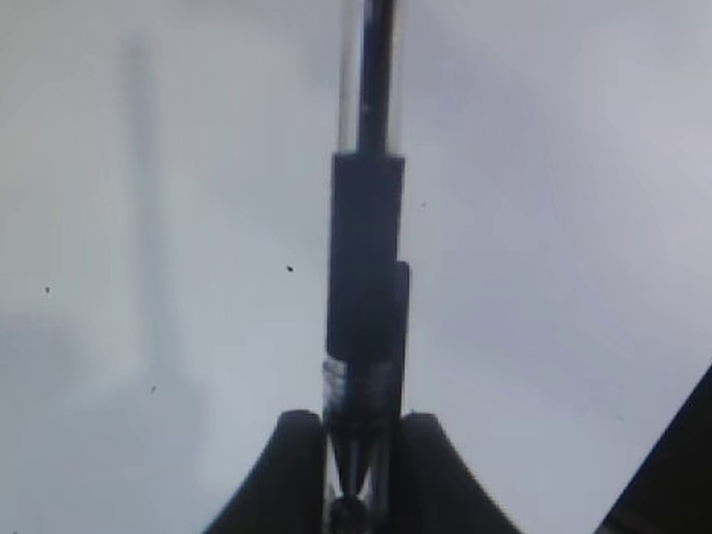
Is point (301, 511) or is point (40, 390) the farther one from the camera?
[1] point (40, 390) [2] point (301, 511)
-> 1
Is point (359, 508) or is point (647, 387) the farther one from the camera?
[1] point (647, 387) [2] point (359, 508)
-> 1
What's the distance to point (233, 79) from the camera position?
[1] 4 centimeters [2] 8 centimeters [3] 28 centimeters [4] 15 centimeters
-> 3
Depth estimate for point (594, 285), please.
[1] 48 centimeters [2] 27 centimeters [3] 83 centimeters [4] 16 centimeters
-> 2
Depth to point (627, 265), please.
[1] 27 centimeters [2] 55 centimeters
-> 1
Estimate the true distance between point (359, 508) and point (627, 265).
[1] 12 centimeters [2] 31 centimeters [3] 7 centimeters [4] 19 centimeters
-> 4
